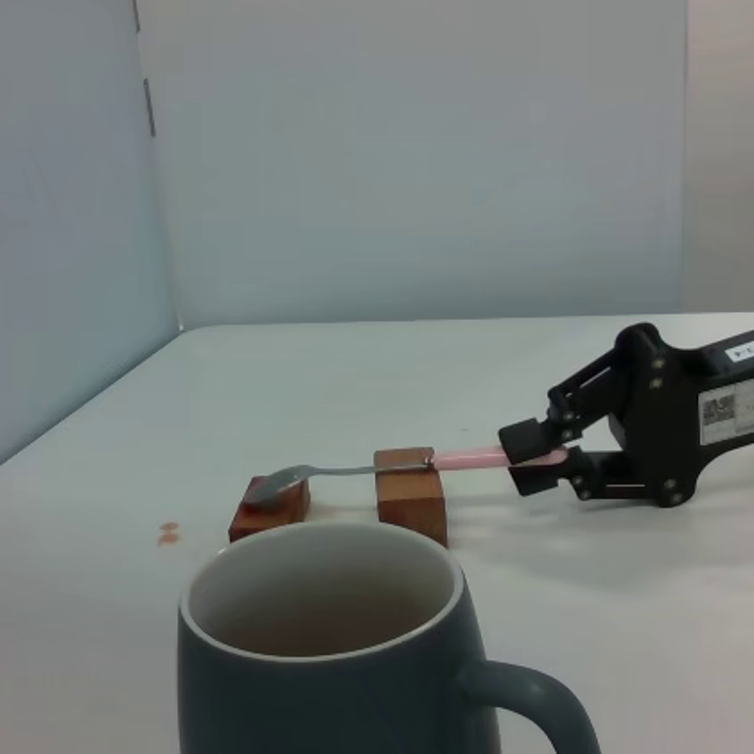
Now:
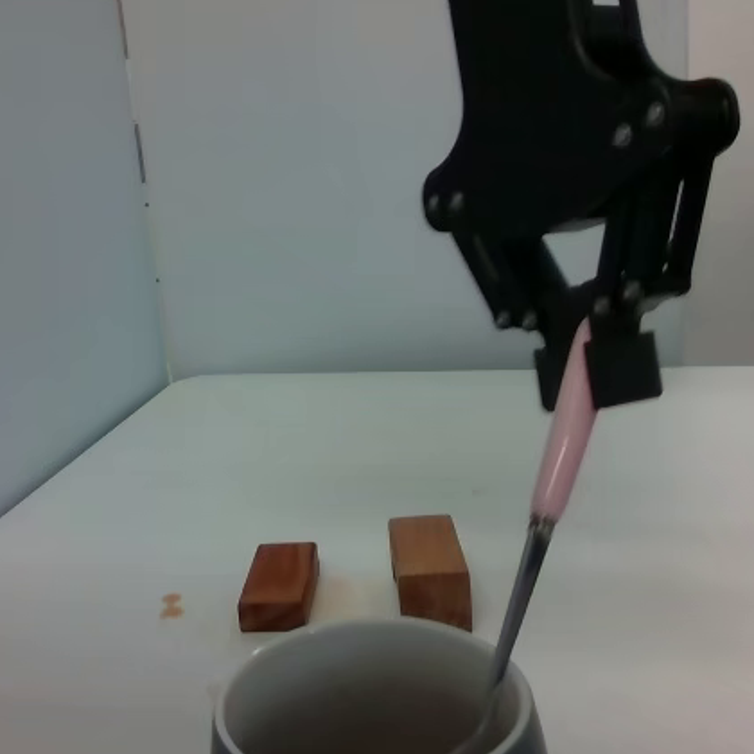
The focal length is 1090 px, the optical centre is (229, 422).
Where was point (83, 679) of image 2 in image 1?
[82, 597]
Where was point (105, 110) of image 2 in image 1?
[112, 64]
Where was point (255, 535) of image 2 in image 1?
[250, 471]
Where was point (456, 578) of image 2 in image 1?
[433, 502]
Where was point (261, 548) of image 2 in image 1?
[254, 480]
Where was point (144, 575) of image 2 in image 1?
[144, 506]
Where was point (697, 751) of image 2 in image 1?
[648, 654]
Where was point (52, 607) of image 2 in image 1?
[57, 535]
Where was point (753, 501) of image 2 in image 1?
hidden
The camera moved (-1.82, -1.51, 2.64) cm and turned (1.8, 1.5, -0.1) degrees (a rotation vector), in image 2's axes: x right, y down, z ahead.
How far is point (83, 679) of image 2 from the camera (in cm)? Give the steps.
Same point in image 1: (82, 597)
Lens distortion: small
With the camera's turn undone = (82, 597) rotated by (-1.8, -1.5, 0.1) degrees = (52, 633)
Disparity in y = 633 - 679 = -46 px
Pixels from centre = 633 - 422 = 211 px
Depth = (focal length * move down - pixels from centre * move ahead) / disparity = (1090 * (-1.51) - 211 * 2.64) / (-46) = (-1645.9 - 557.04) / (-46) = -2202.94 / (-46) = 47.9 cm
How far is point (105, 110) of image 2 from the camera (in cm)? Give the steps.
Same point in image 1: (112, 64)
Lens distortion: small
With the camera's turn undone = (112, 64) rotated by (-1.8, -1.5, 0.1) degrees = (85, 100)
Disparity in x = 85 - 105 = -20 px
Pixels from centre = 85 - 229 = -144 px
Depth = (focal length * move right - pixels from centre * move ahead) / disparity = (1090 * (-1.82) - (-144) * 2.64) / (-20) = (-1983.8 - (-380.16)) / (-20) = -1603.64 / (-20) = 80.2 cm
